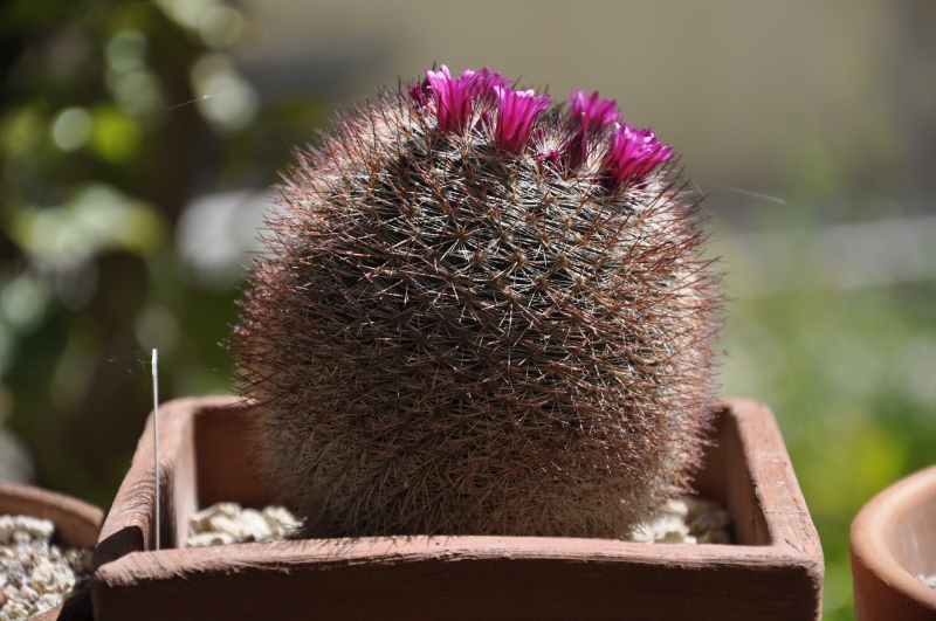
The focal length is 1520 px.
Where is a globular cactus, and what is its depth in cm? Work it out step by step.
Location: (479, 318)
Opposite edges: (254, 406), (700, 234)
Size in the image = sqrt((700 - 254)^2 + (406 - 234)^2) = 478 px
True size ≈ 10.2 cm
Distance = focal length * true size / size in the image = 1520 * 10.2 / 478 = 32.4 cm
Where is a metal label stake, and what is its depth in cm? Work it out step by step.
Location: (157, 439)
Opposite edges: (155, 350), (157, 549)
Size in the image = sqrt((157 - 155)^2 + (549 - 350)^2) = 199 px
True size ≈ 4.4 cm
Distance = focal length * true size / size in the image = 1520 * 4.4 / 199 = 33.6 cm
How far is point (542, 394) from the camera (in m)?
0.317
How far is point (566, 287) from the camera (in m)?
0.320
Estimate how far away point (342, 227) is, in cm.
32.9
